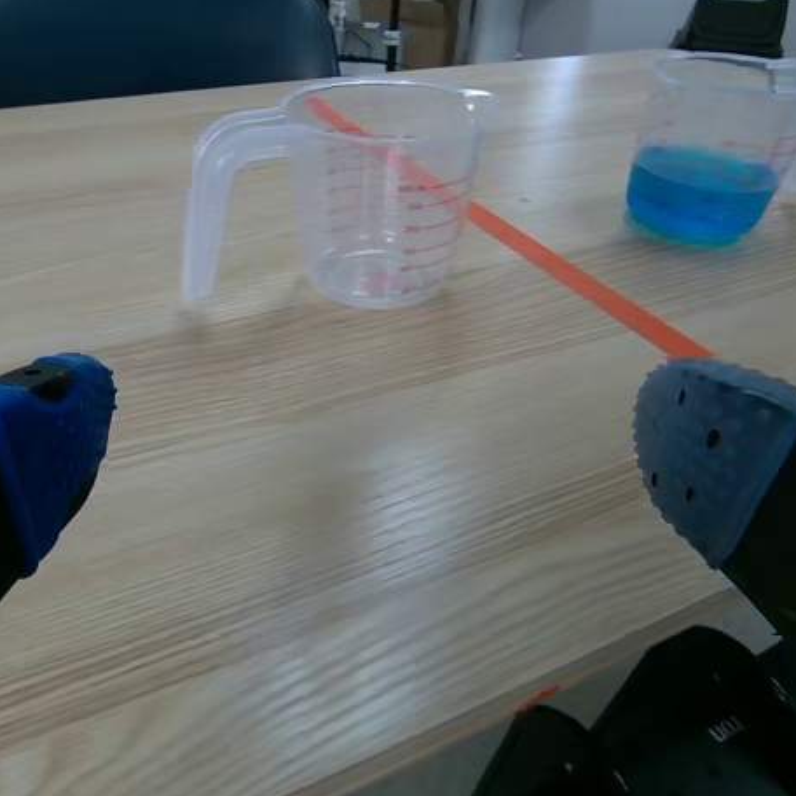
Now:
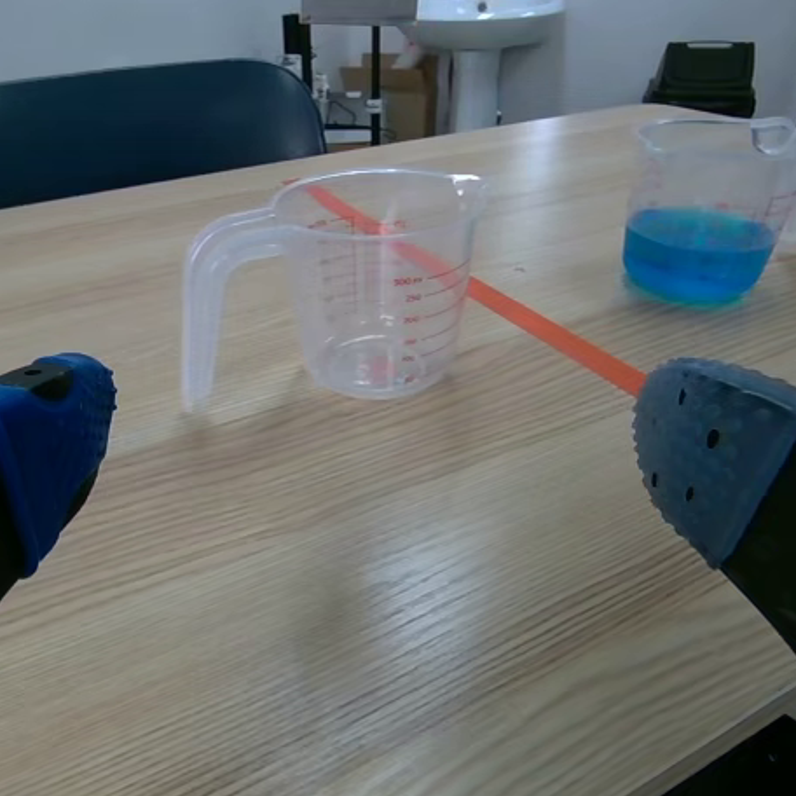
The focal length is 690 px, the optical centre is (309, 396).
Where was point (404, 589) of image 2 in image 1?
[384, 478]
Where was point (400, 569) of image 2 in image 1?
[383, 461]
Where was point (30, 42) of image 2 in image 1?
out of view
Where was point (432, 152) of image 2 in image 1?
[445, 80]
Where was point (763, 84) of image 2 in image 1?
[793, 43]
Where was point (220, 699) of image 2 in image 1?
[206, 560]
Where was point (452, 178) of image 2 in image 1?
[464, 93]
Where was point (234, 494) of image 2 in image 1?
[229, 386]
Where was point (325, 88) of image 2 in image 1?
[342, 15]
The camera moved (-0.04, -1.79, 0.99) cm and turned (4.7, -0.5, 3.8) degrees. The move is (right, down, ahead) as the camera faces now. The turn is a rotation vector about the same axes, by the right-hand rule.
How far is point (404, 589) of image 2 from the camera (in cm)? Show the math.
In image 1: (384, 478)
Lens distortion: small
Corrected for the turn = (384, 478) rotated by (-4.7, 0.5, -3.8) degrees = (398, 531)
Parallax in y = 531 - 589 = -58 px
Pixels from centre = 531 - 396 = 135 px
Depth = (focal length · move down - pixels from centre · move ahead) / parallax = (690 · (-1.79) - 135 · 0.99) / (-58) = (-1235.1 - 133.65) / (-58) = -1368.75 / (-58) = 23.6 cm
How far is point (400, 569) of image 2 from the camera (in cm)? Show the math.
In image 1: (383, 461)
Lens distortion: small
Corrected for the turn = (383, 461) rotated by (-4.7, 0.5, -3.8) degrees = (396, 513)
Parallax in y = 513 - 569 = -56 px
Pixels from centre = 513 - 396 = 117 px
Depth = (focal length · move down - pixels from centre · move ahead) / parallax = (690 · (-1.79) - 117 · 0.99) / (-56) = (-1235.1 - 115.83) / (-56) = -1350.93 / (-56) = 24.1 cm
